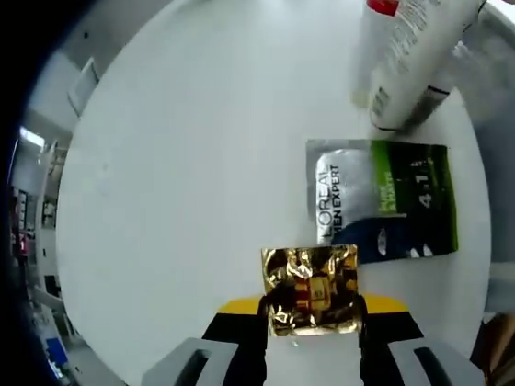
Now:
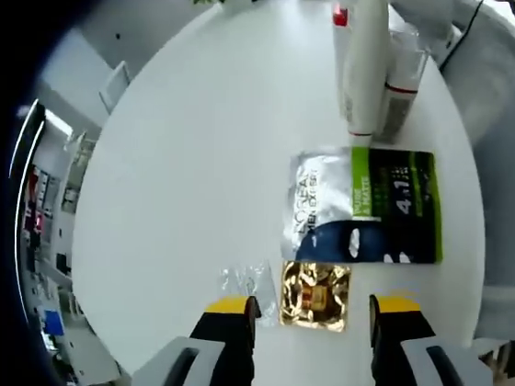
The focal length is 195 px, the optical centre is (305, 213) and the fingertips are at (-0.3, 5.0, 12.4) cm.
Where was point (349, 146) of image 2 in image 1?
[367, 139]
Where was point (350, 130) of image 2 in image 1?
[377, 124]
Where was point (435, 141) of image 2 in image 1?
[447, 133]
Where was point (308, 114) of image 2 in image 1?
[315, 101]
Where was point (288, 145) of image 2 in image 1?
[297, 136]
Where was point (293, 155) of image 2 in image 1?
[310, 148]
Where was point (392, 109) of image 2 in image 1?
[421, 106]
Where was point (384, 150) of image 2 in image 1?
[402, 143]
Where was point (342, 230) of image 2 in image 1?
[369, 228]
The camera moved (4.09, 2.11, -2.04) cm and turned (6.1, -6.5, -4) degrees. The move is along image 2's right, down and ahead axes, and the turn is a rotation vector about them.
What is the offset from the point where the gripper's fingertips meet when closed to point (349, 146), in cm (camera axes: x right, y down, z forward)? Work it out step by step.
In image 1: (367, 139)
Lens distortion: too large to triangulate
Estimated depth ≈ 19.9 cm
Right of the camera ≈ 4.7 cm
Down from the camera ≈ -7.2 cm
From the fingertips = (right, down, depth) - fingertips = (4.7, -7.2, 19.9) - (-0.3, 5.0, 12.4) = (5.0, -12.2, 7.5) cm
Would closing now pinch that exact spot? no
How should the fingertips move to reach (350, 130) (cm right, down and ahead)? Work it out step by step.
In image 1: (377, 124)
Lens distortion: too large to triangulate
Estimated depth ≈ 16.6 cm
Right of the camera ≈ 4.2 cm
Down from the camera ≈ -7.6 cm
From the fingertips = (right, down, depth) - fingertips = (4.2, -7.6, 16.6) - (-0.3, 5.0, 12.4) = (4.5, -12.6, 4.2) cm
Would closing now pinch that exact spot? no
